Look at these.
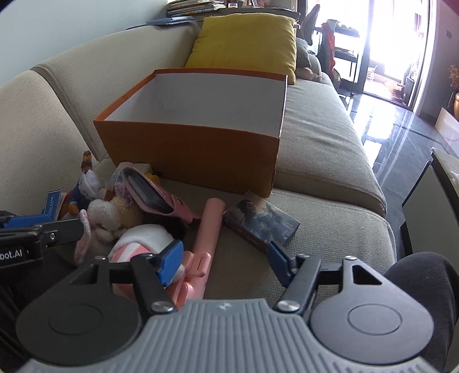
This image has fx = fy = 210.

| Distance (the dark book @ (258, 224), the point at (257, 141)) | 3.9 inches |
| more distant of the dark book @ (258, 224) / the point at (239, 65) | the point at (239, 65) |
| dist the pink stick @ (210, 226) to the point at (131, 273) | 6.9 inches |
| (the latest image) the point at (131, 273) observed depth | 3.1 inches |
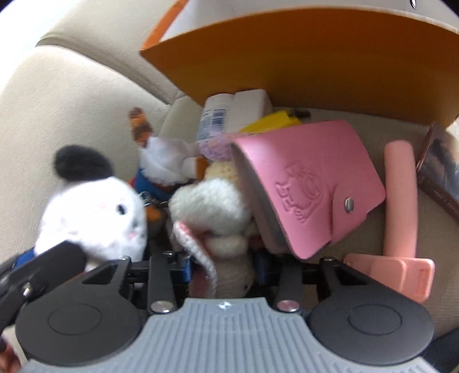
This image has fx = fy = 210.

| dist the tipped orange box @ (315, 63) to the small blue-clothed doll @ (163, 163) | 5.4 inches |
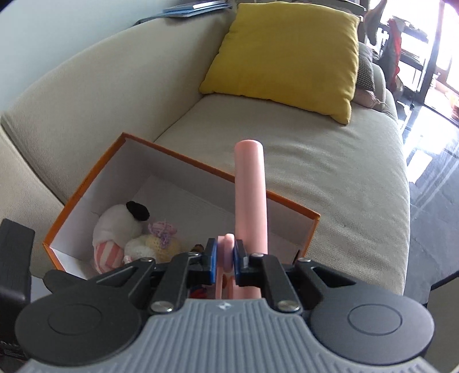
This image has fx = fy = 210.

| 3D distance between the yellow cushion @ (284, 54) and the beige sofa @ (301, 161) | 13.7 inches |
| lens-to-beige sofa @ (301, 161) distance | 15.5 inches |
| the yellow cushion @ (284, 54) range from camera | 19.9 inches |
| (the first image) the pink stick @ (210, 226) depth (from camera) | 9.9 inches |
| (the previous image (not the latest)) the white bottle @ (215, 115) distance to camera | 8.4 inches |
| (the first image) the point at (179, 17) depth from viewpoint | 29.9 inches |
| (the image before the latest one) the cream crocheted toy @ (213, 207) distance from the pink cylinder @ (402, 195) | 4.9 inches |
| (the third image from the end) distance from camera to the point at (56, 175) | 13.5 inches |
